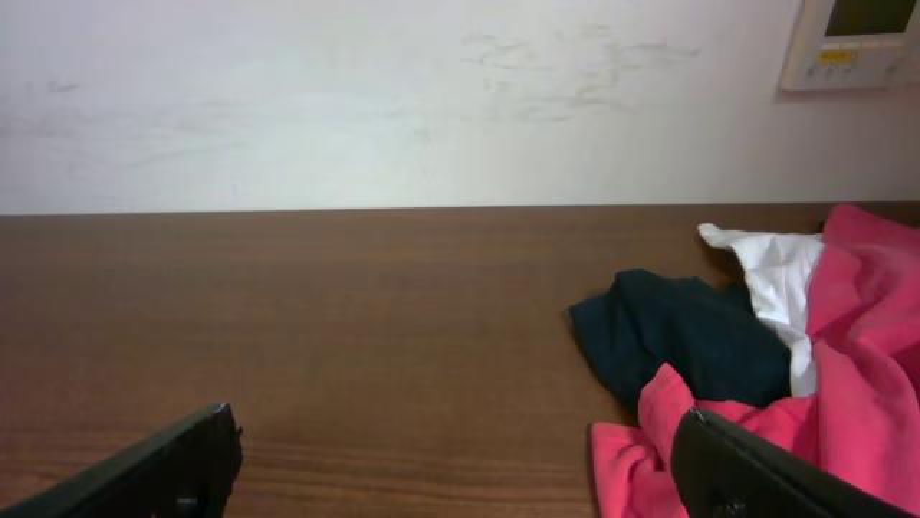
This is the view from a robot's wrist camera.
The lateral offset of the navy cloth @ (663, 321) from the gripper fingertips is 15.8 centimeters to the right.
Counting only the direction the gripper points, the navy cloth @ (663, 321) is ahead of the jaw tips by 23.4 centimeters.
